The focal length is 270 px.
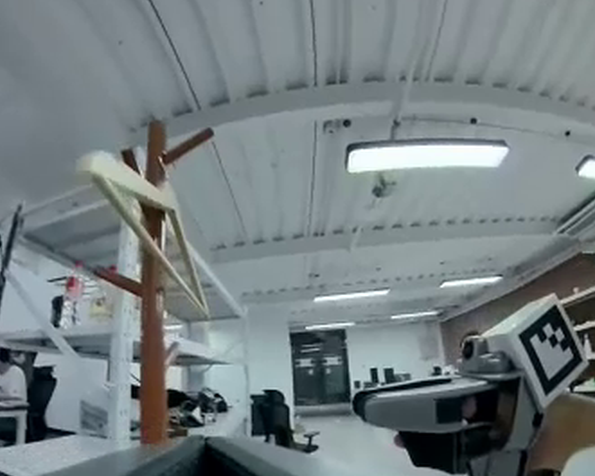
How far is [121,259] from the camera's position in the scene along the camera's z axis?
58.1cm

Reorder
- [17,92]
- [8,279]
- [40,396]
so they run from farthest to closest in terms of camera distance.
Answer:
1. [40,396]
2. [17,92]
3. [8,279]

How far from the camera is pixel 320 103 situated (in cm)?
167.6

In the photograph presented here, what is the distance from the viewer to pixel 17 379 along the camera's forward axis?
137.2 centimetres

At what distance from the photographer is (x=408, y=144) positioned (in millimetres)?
1834

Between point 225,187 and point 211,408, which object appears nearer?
point 211,408

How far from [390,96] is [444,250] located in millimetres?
3354

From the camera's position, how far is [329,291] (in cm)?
514.8

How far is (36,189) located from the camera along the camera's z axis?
1.849 m

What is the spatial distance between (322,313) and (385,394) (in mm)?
5257

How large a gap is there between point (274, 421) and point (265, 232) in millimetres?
2213

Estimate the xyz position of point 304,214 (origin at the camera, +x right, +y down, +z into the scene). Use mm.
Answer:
(82, -257, 3135)

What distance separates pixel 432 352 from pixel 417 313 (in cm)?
84.0

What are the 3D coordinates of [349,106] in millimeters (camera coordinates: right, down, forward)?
(332, -778, 1688)

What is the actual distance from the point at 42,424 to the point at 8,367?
0.696 meters

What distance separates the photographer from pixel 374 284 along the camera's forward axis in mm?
5327

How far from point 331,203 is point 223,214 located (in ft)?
3.708

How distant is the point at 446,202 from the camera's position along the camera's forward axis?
3.298m

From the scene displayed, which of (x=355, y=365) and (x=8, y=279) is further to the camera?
(x=355, y=365)

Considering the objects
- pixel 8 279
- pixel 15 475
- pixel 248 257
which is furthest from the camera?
pixel 248 257

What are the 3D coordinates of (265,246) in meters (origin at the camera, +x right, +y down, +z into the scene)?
(-0.407, 0.109, 3.565)

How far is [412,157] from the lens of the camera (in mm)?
1918
